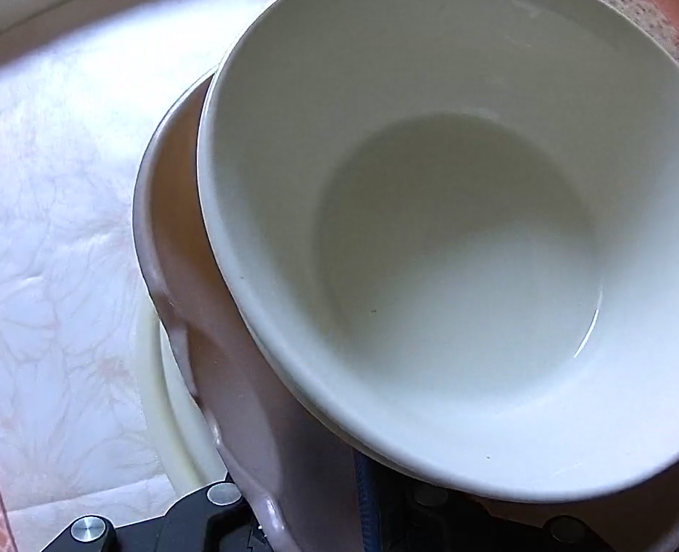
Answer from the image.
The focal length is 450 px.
What distance separates the cream plate at pixel (180,433) from the camera?
[A] 6.6 cm [B] 23.9 cm [C] 3.5 cm [D] 12.6 cm
[D] 12.6 cm
What distance separates the table at pixel (38,258) from the camera?
[A] 27.0 cm [B] 16.6 cm
[B] 16.6 cm
Compute the depth of the white bowl at pixel (474,229) in camera coordinates.
[A] 4.2 cm [B] 6.9 cm [C] 2.5 cm [D] 11.5 cm
[D] 11.5 cm
